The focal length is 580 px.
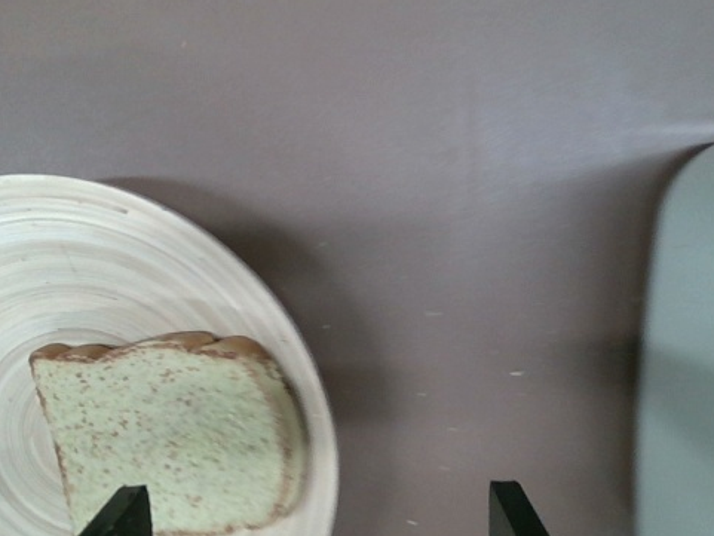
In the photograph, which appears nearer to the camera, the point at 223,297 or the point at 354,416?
the point at 223,297

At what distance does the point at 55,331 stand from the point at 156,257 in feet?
0.28

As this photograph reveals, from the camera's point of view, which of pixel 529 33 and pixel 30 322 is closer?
pixel 529 33

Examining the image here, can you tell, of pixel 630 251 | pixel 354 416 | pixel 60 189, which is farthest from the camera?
pixel 354 416

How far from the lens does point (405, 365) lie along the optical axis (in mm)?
324

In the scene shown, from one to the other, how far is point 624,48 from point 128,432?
1.091 feet

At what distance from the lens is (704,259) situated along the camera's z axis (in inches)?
10.08

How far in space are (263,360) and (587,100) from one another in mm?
215

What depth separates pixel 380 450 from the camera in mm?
331

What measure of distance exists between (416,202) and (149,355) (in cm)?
16.3

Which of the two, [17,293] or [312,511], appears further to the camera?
[17,293]

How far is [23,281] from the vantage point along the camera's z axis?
1.038ft

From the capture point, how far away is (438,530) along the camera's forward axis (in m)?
0.33

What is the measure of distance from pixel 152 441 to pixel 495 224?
0.22 meters

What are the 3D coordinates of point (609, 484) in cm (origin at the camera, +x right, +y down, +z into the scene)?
(14.4, 12.4, 32.2)

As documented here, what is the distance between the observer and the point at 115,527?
12.5 cm

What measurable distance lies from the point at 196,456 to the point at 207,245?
0.12m

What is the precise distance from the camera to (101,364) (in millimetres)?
306

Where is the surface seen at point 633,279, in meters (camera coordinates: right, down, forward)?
(0.149, 0.006, 0.308)

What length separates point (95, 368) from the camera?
1.007ft

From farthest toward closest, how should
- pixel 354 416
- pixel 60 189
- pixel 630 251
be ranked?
pixel 354 416, pixel 630 251, pixel 60 189

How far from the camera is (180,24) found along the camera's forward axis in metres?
0.31

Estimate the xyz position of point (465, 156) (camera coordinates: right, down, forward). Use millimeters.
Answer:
(58, -59, 308)
